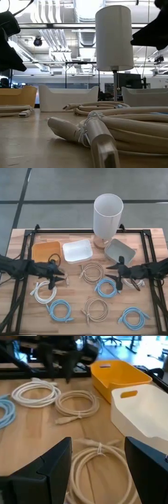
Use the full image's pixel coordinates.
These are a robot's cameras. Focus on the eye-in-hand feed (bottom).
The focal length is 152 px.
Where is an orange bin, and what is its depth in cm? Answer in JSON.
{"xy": [121, 375], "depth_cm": 59.6}
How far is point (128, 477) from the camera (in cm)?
28.2
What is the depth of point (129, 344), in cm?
448.9
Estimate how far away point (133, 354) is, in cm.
386.9
